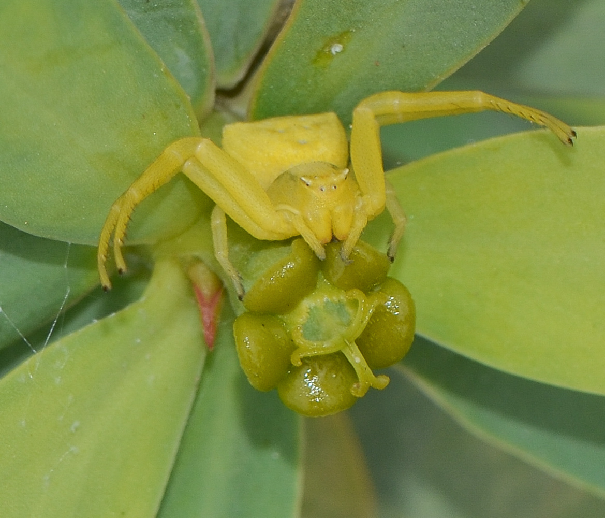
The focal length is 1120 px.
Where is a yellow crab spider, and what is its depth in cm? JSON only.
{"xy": [300, 171], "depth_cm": 4.7}
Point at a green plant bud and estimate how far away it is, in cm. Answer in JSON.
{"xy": [389, 326], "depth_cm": 4.6}
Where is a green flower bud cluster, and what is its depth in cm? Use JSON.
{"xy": [324, 328], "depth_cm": 4.5}
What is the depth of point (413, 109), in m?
0.049
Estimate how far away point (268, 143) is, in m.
0.048
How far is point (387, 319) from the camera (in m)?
0.045
